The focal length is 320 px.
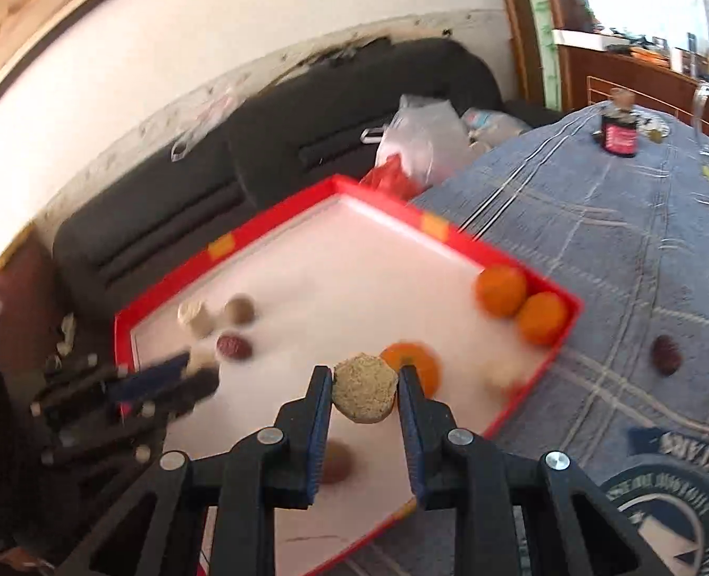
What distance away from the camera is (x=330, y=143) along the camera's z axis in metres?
0.954

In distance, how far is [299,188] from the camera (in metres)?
0.963

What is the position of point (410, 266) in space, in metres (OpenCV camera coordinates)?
(0.042, -0.016, 0.240)

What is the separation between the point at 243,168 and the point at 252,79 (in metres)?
0.411

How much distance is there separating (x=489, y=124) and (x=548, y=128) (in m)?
0.549

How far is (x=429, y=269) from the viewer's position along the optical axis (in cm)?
23.4

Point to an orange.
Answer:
(421, 363)

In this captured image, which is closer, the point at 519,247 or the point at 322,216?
the point at 519,247

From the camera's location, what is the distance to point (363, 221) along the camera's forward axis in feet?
0.963

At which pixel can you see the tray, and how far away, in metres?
[281, 216], 0.307 metres

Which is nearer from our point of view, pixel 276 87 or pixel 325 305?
pixel 325 305

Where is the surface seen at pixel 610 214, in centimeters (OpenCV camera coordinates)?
(23.8, -7.1, 22.7)

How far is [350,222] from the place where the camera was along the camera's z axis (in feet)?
0.974

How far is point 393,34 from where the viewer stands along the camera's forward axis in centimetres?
102.7

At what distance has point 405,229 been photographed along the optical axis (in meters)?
0.268

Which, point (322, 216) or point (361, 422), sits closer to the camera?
point (361, 422)

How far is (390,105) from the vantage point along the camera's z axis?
38.08 inches

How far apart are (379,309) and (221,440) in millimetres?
135

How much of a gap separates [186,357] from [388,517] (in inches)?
5.52
